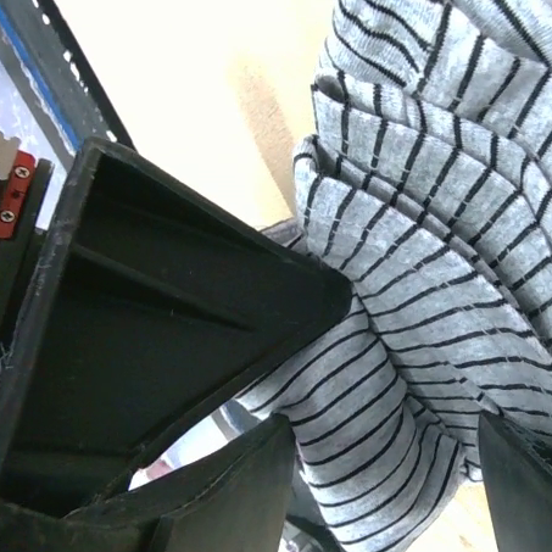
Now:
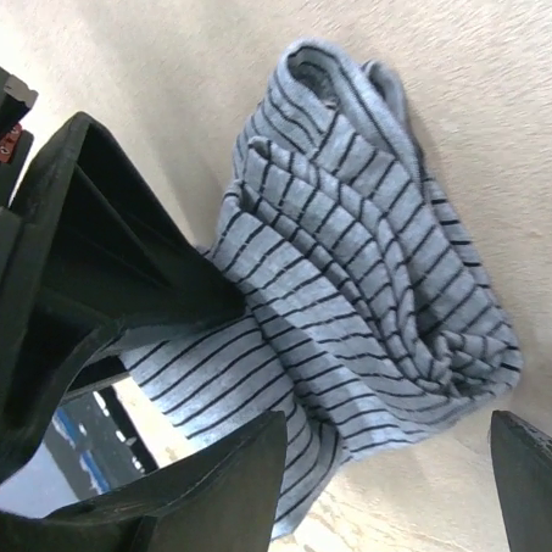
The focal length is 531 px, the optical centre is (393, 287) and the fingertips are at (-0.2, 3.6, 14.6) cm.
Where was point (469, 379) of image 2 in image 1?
out of view
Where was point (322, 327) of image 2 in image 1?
[459, 316]
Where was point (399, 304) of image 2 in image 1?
out of view
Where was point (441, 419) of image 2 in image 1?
out of view
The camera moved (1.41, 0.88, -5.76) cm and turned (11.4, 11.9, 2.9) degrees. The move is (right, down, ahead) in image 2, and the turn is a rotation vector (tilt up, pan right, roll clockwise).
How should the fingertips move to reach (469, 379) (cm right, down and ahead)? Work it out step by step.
Same point in image 1: out of view, so can't triangulate
Estimated depth ≈ 14.9 cm
Right of the camera = (x − centre x) × depth / focal length = (469 − 393) × 14.9 / 531 = 2.1 cm
Down from the camera = (y − centre y) × depth / focal length = (379 − 287) × 14.9 / 531 = 2.6 cm
Offset = (right, down, depth) − fingertips = (2.1, 2.6, 14.9) − (-0.2, 3.6, 14.6) = (2.3, -1.0, 0.3) cm
Between the fingers? maybe
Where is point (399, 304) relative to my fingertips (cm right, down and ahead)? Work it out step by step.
Same point in image 1: out of view, so can't triangulate
Estimated depth ≈ 14.5 cm
Right of the camera = (x − centre x) × depth / focal length = (399 − 393) × 14.5 / 531 = 0.2 cm
Down from the camera = (y − centre y) × depth / focal length = (304 − 287) × 14.5 / 531 = 0.5 cm
Offset = (right, down, depth) − fingertips = (0.2, 0.5, 14.5) − (-0.2, 3.6, 14.6) = (0.4, -3.1, -0.1) cm
Between the fingers? no
